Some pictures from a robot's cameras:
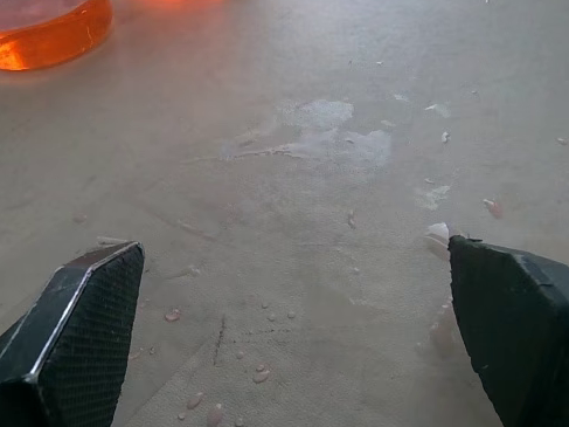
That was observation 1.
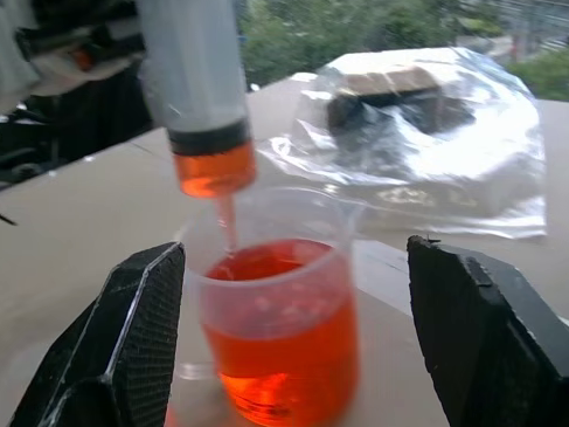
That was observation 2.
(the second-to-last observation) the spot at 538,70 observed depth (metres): 0.18
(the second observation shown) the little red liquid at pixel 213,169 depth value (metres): 0.20
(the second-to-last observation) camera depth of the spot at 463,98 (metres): 0.17
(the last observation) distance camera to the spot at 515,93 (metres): 0.48
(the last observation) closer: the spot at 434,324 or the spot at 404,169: spot at 434,324
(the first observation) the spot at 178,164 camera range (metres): 0.15
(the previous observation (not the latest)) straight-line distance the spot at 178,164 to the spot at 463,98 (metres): 0.10
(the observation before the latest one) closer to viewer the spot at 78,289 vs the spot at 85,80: spot at 78,289
